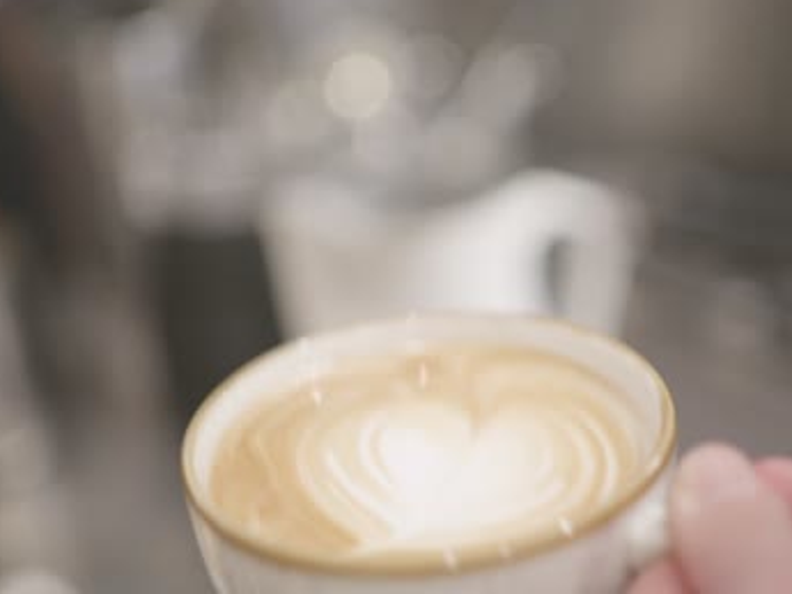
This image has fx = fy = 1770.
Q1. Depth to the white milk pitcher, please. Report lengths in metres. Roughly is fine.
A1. 0.60 metres.

